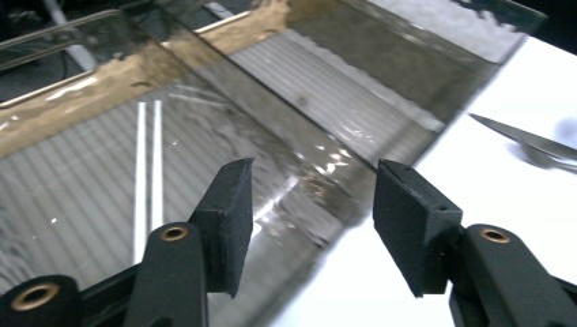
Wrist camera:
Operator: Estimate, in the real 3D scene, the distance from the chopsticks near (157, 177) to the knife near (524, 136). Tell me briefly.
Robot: About 14.6 inches apart.
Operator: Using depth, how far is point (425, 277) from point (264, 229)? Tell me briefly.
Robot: Around 6.5 inches, point to point.
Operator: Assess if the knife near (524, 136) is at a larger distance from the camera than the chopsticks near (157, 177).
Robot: Yes.
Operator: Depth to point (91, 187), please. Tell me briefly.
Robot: 9.2 inches.
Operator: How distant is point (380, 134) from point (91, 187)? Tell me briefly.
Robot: Estimated: 10.3 inches.
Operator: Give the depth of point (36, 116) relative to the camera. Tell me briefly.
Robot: 9.9 inches from the camera.
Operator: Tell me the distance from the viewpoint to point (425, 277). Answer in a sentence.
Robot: The camera is 2.9 inches from point (425, 277).
